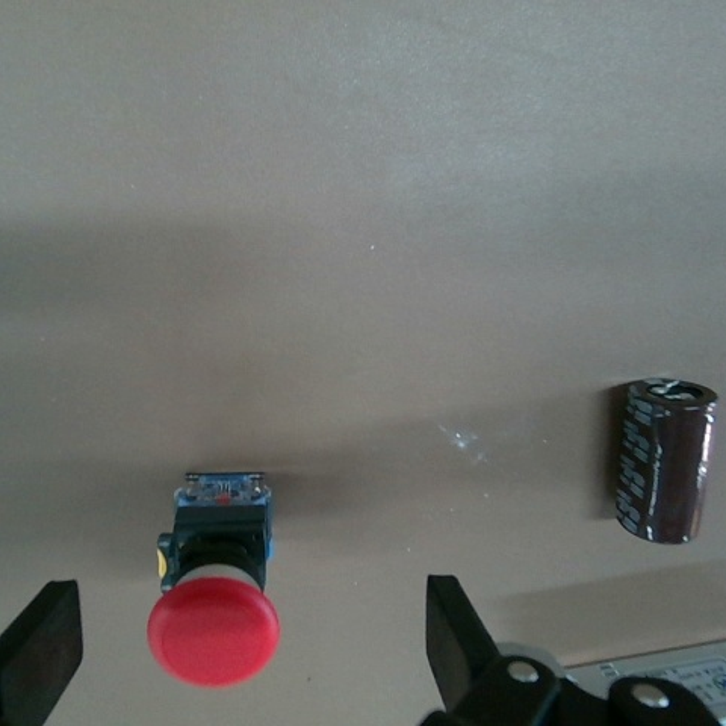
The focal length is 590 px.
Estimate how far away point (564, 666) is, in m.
0.284
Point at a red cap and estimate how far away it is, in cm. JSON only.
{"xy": [214, 626], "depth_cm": 16.9}
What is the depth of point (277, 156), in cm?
20.1
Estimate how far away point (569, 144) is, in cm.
20.8
